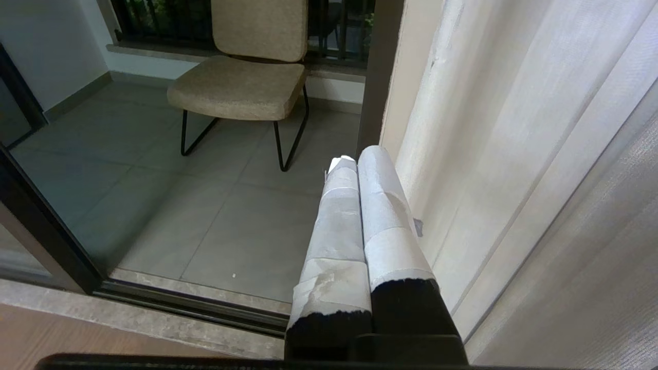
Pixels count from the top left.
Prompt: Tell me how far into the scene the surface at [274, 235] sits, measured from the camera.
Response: 142 cm.

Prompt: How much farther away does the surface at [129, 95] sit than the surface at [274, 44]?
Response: 37 cm.

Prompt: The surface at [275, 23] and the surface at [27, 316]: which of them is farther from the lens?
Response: The surface at [275, 23].

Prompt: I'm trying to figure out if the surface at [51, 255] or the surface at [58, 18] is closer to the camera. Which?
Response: The surface at [51, 255].

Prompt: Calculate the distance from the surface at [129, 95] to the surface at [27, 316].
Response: 150 cm.

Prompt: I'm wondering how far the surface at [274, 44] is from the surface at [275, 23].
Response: 11 cm.

